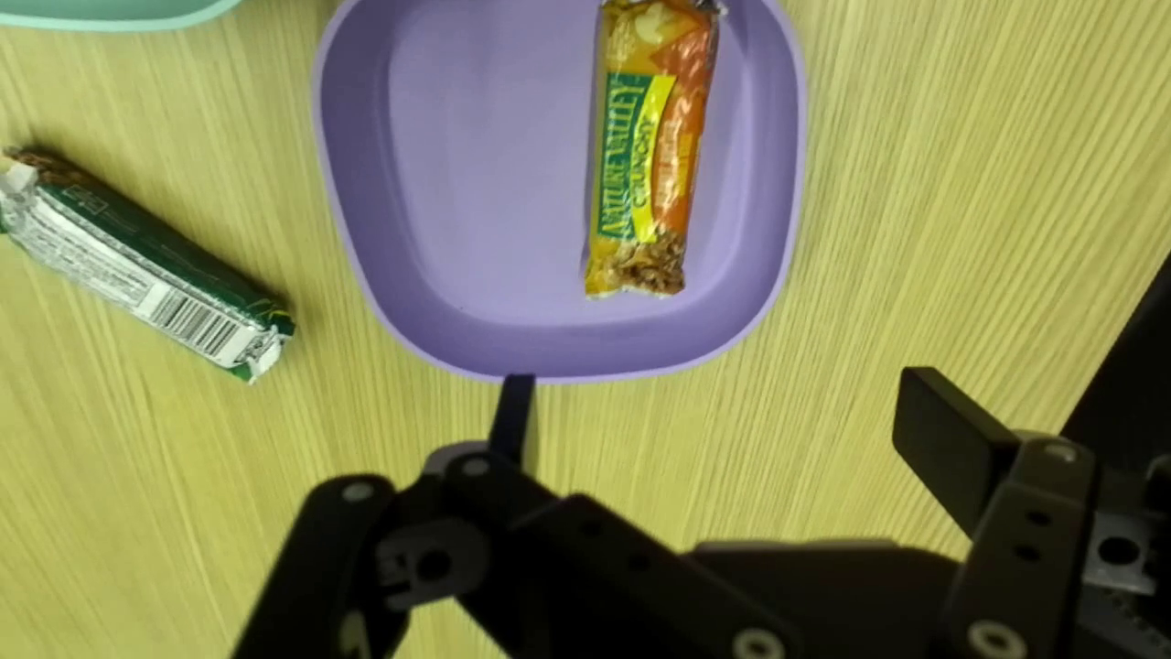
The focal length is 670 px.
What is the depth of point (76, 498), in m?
0.421
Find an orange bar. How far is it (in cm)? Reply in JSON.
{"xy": [649, 151], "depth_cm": 25.5}
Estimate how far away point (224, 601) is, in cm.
48.2
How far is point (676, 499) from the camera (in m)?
0.414
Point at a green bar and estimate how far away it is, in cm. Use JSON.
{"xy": [151, 266], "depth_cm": 29.1}
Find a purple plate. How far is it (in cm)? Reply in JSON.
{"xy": [485, 184], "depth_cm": 29.8}
